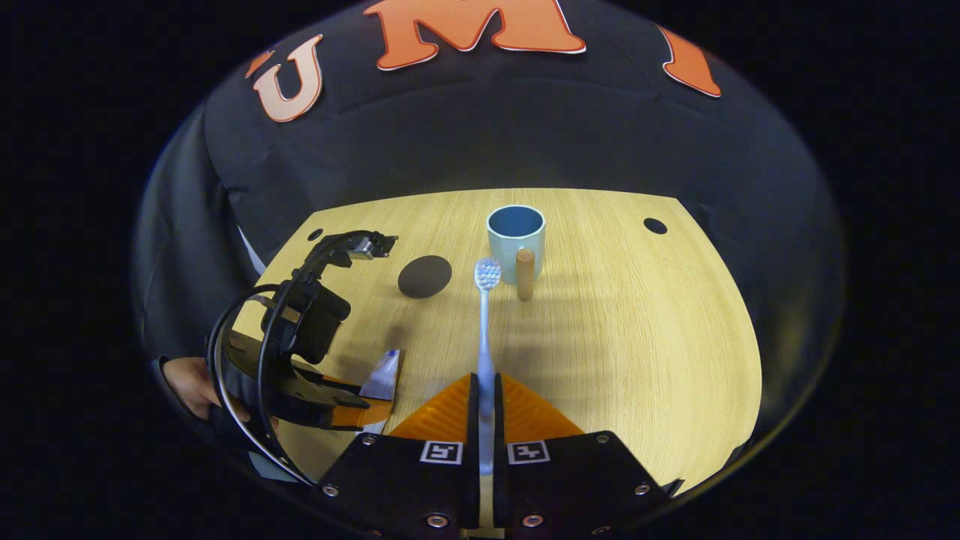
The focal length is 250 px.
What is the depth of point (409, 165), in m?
0.53
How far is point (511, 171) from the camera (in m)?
0.52
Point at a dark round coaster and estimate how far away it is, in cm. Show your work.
Pixel: (424, 274)
Opposite edges: (399, 288), (450, 266)
Apparent span = sqrt((450 - 399)^2 + (288 - 266)^2) = 56 px
Actual span ≈ 9.1 cm
Distance = focal length * actual span / apparent span = 250 * 9.1 / 56 = 40.6 cm
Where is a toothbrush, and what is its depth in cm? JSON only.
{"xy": [484, 286], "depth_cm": 15.9}
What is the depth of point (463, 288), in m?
0.36
